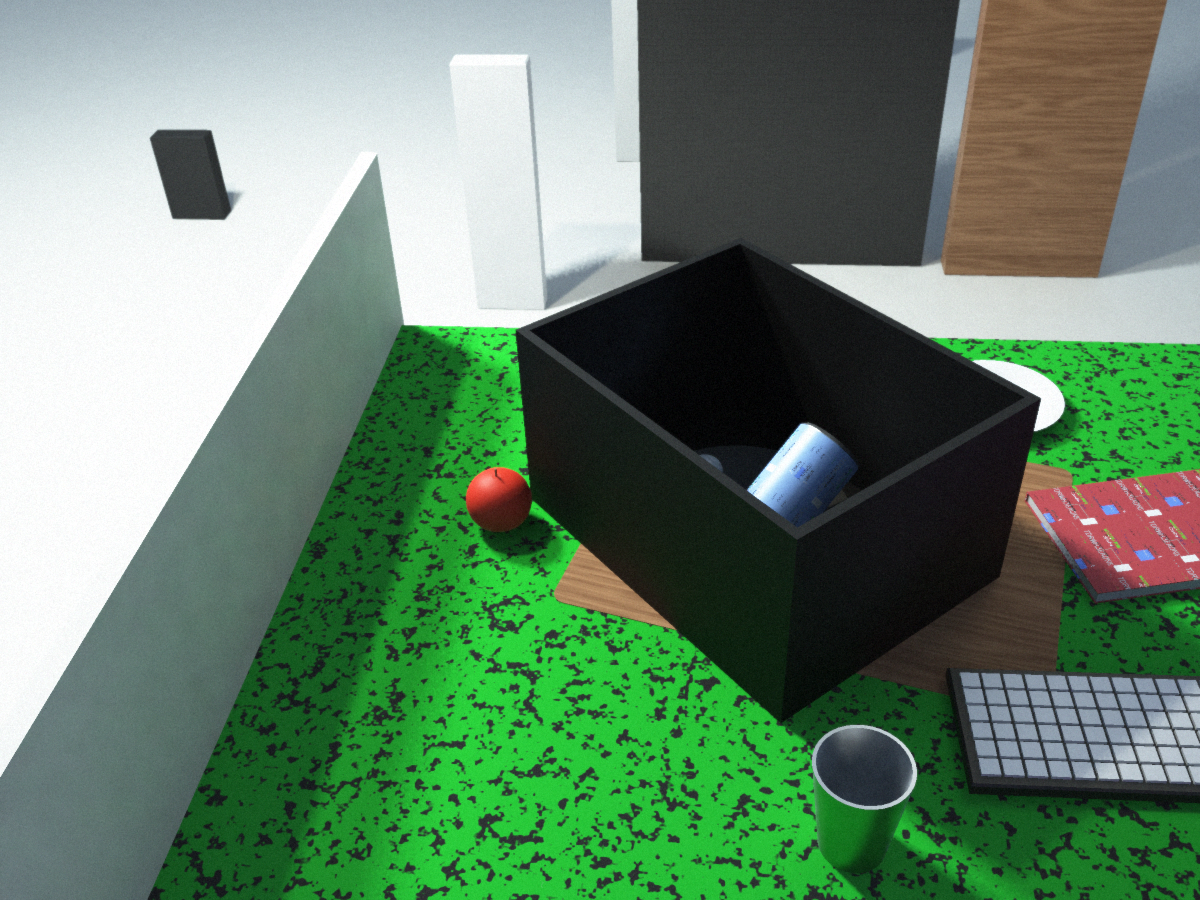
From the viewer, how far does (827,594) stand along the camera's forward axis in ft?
3.263

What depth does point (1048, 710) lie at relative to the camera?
1.036 metres

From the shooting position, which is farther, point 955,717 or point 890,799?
point 955,717

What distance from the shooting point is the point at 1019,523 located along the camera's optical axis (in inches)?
49.41

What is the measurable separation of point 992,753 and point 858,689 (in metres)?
0.132

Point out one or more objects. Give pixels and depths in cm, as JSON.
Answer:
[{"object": "cup", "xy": [860, 780], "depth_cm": 95.5}]

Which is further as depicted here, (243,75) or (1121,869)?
(243,75)

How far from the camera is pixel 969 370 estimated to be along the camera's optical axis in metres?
1.102

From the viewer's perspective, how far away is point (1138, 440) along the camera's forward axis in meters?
1.361

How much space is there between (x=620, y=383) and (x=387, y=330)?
403 millimetres

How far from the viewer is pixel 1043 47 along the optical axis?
8.939ft

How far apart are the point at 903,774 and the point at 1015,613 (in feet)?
1.005

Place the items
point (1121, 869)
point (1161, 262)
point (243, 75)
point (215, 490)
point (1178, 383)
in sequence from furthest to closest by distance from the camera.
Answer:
point (243, 75)
point (1161, 262)
point (1178, 383)
point (215, 490)
point (1121, 869)

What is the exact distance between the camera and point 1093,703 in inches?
40.98

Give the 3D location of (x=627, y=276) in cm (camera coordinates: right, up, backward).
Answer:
(7.3, 46.3, -316.2)

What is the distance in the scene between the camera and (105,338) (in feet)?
9.866

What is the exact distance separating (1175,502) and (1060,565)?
16.1 centimetres

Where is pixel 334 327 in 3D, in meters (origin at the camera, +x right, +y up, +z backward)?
(-0.301, 0.139, -1.343)
